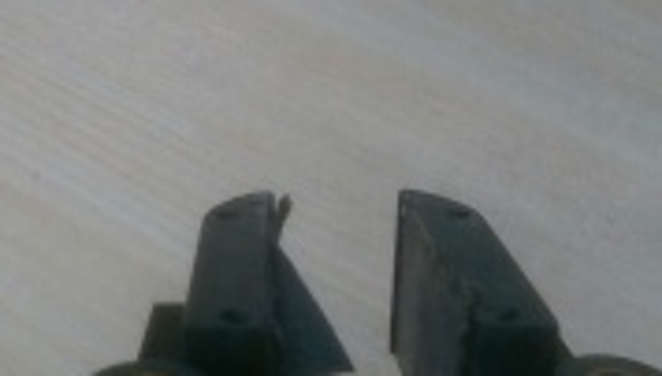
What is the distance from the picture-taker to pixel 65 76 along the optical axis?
17.9 cm

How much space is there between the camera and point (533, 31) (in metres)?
0.167

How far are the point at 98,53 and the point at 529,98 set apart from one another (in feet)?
0.307

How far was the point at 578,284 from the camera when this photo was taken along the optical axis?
6.00 inches

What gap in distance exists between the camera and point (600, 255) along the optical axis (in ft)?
0.504

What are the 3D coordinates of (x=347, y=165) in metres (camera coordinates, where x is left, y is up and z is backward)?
(-0.003, 0.004, -0.165)

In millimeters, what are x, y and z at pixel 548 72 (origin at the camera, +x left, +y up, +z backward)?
(-43, 23, -165)

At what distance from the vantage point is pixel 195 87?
0.174 m

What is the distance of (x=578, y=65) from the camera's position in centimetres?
16.4

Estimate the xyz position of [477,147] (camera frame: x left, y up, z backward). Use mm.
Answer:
(-29, 8, -162)

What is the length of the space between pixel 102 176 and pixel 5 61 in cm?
3.9

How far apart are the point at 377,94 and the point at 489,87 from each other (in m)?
0.022

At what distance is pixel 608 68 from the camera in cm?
16.3

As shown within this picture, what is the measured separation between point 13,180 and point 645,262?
0.130 meters

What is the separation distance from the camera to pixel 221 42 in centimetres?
17.6

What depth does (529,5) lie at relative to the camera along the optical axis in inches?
6.65

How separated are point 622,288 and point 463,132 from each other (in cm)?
4.2

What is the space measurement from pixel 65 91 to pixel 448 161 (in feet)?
0.280
